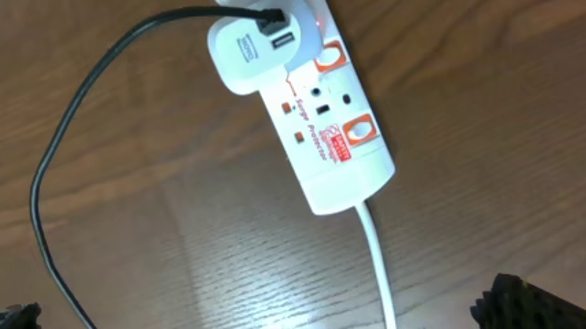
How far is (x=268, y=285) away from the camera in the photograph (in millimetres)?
363

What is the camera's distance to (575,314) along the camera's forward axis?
81mm

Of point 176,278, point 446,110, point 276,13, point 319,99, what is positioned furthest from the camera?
point 176,278

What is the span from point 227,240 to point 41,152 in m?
0.173

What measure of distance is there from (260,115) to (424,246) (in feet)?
0.525

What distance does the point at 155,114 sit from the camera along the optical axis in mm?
344

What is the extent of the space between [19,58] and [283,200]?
0.245 m

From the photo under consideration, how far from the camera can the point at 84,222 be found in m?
0.363

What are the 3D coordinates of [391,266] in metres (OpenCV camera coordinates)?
(0.075, 0.079, 0.355)

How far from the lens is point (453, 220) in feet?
1.138

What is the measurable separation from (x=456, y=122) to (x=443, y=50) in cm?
5.3

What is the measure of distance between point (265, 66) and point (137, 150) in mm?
139

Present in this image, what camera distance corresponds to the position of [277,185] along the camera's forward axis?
1.142ft

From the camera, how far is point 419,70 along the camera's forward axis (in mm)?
331

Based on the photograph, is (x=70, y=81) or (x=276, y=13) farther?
(x=70, y=81)

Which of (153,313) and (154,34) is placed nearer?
(154,34)

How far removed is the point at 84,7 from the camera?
333 mm

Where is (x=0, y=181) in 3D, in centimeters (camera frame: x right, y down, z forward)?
(-25.4, 1.5, 36.1)

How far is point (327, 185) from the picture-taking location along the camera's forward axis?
0.318 metres

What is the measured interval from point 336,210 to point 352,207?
3.1cm

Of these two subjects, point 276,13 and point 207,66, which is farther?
point 207,66

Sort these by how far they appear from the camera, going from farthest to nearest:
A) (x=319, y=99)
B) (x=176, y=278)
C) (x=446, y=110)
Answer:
(x=176, y=278), (x=446, y=110), (x=319, y=99)

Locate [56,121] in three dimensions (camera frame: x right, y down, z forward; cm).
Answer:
(-19.5, -3.6, 34.9)
